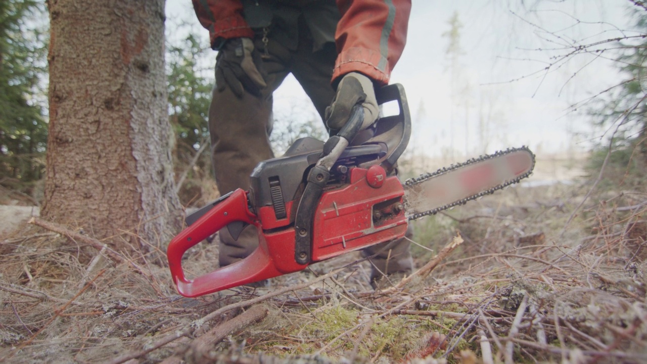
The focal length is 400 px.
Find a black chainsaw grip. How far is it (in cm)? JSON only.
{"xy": [309, 213], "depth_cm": 71.4}
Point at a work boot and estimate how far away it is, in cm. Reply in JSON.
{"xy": [390, 261], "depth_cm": 94.4}
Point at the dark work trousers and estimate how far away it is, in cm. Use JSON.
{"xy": [253, 140], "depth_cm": 98.3}
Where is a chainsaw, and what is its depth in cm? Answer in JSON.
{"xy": [335, 198], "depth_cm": 72.5}
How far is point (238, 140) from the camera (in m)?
0.969
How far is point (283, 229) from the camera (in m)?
0.728
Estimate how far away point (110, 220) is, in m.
0.992
